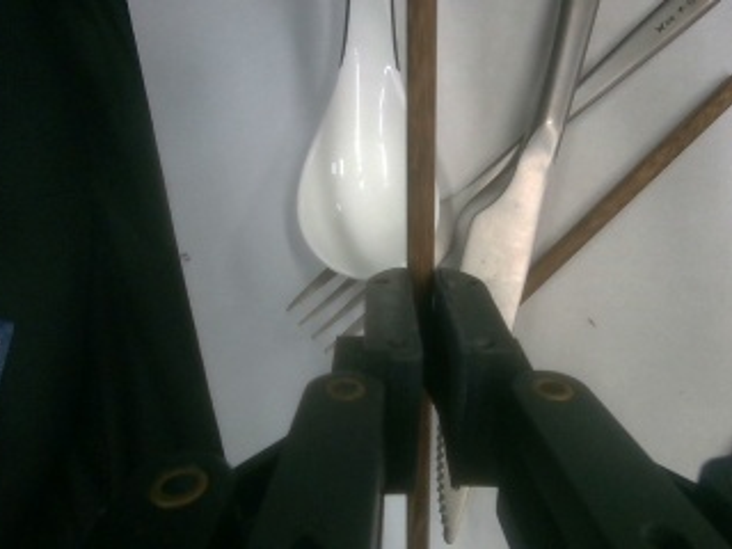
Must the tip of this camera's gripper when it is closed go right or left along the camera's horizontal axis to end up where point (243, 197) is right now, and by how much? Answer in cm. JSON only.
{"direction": "left", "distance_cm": 5.1}

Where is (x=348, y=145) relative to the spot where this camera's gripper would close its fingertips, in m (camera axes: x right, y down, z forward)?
(-0.016, -0.046, 0.041)

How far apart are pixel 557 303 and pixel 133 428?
0.160 meters

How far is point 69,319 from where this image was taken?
0.187 m

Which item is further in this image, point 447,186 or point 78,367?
point 78,367

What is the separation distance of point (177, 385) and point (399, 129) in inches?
4.39

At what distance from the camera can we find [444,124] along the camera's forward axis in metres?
0.168

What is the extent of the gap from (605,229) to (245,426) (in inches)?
5.40

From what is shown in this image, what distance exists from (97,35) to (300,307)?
5.12 inches

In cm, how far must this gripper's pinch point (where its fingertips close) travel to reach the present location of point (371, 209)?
4.6

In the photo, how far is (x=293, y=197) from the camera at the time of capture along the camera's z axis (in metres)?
0.165

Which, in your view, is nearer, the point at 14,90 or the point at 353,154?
the point at 353,154

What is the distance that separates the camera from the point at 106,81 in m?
0.187

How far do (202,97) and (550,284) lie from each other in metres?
0.132

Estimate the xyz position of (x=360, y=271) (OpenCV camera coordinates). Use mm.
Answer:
(-1, -1, 142)

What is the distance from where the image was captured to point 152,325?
0.568ft

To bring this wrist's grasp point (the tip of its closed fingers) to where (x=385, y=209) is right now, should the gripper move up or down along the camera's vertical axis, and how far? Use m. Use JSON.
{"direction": "up", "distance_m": 0.026}

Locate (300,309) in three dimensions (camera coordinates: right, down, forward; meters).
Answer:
(-0.021, 0.012, 0.164)

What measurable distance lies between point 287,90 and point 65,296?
0.367 ft

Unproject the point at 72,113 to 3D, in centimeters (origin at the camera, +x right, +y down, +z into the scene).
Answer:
(-11.2, -6.2, 19.1)

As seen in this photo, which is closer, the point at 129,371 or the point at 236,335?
the point at 236,335

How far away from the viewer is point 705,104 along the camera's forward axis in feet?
0.552

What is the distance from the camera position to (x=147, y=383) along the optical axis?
0.178 m

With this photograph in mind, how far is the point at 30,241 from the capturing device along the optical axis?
0.181 metres

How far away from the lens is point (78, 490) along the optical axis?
0.195 meters
